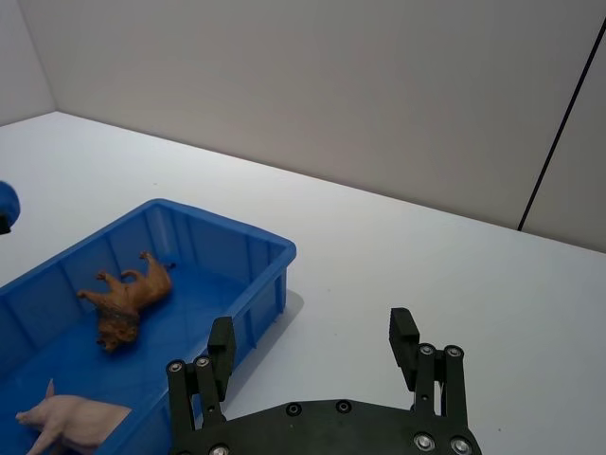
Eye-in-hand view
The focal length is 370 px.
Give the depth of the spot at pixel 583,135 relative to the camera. approximately 398 millimetres
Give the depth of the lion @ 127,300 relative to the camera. approximately 330 millimetres
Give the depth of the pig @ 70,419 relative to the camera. approximately 238 millimetres
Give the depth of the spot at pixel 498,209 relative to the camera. approximately 482 millimetres
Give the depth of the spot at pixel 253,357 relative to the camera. approximately 319 millimetres
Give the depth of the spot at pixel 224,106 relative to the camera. approximately 607 millimetres
